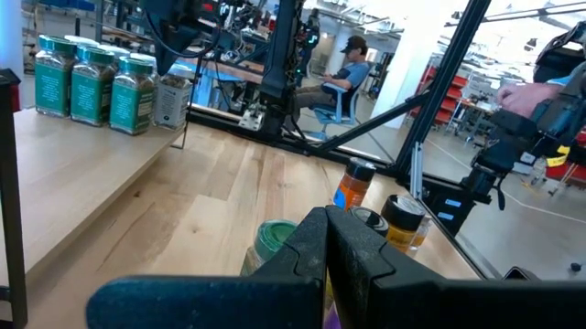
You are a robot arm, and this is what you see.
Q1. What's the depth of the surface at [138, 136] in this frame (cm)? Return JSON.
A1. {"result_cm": 45.3}

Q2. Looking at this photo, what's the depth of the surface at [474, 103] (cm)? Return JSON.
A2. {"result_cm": 443.2}

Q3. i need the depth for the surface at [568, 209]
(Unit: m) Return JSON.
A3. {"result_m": 4.124}

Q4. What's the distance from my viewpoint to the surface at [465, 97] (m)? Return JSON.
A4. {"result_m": 4.482}

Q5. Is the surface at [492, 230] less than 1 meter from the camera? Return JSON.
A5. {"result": false}

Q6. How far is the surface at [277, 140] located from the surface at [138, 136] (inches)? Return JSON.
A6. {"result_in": 14.2}

